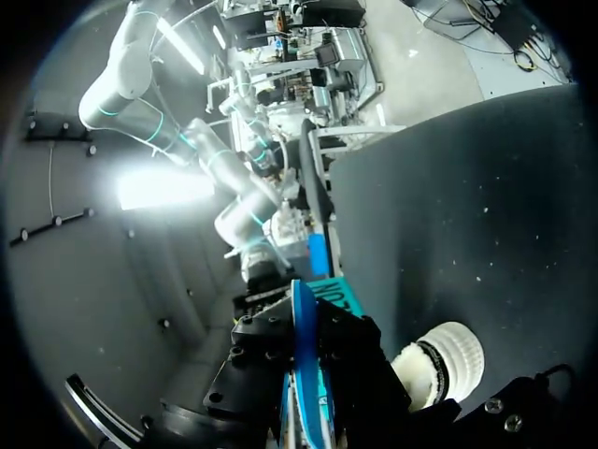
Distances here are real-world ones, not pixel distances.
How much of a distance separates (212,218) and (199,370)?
3.87 m

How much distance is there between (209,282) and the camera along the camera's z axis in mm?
4402

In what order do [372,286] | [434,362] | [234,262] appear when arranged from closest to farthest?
[434,362] < [372,286] < [234,262]

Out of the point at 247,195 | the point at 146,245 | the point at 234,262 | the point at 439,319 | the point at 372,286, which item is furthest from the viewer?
the point at 234,262

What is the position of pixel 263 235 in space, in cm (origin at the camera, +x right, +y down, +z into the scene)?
(-10.8, 1.3, 49.9)

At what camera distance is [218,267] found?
5.02 metres

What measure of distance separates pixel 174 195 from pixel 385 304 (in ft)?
9.02

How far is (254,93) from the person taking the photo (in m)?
1.51

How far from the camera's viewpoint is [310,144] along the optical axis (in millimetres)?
1153

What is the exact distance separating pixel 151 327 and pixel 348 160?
340.1cm

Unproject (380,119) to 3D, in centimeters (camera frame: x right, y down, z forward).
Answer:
(69.8, -102.4, 152.3)

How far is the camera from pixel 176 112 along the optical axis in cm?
309.2

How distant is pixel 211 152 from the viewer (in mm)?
484

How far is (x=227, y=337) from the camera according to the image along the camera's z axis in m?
3.39

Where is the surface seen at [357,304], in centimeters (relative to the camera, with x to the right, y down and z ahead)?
(14.7, 20.9, 51.6)

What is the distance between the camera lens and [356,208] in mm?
411

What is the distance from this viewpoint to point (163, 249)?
258.7cm

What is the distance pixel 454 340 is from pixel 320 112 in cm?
380.6

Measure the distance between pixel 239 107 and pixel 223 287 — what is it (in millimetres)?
5116

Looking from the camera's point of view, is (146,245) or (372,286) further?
(146,245)

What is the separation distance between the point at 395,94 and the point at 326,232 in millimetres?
1218

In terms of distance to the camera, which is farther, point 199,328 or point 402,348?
point 199,328

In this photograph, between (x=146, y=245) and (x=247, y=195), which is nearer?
(x=247, y=195)
